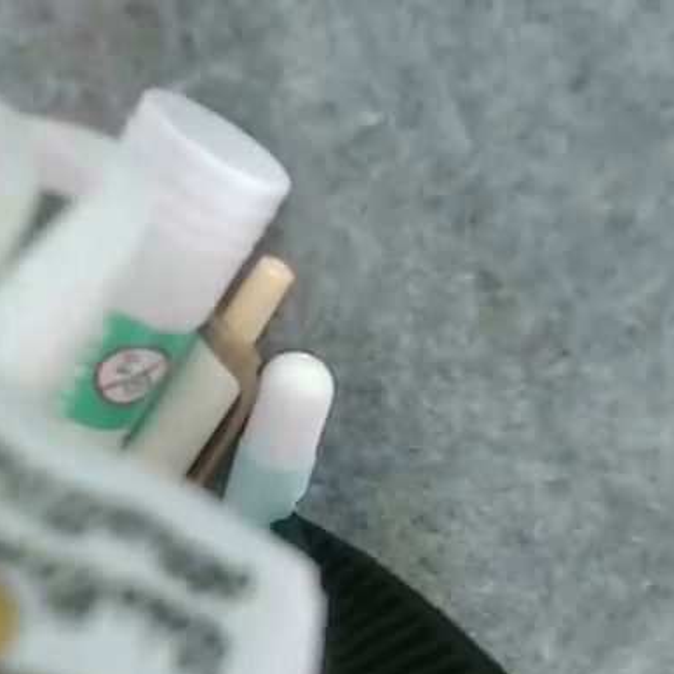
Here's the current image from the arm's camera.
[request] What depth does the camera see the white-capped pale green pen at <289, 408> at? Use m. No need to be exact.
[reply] 0.11 metres
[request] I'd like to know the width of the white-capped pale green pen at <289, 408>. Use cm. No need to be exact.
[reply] 1 centimetre
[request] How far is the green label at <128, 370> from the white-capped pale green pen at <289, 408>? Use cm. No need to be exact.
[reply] 2 centimetres
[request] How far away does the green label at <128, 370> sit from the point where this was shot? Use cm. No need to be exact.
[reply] 10 centimetres
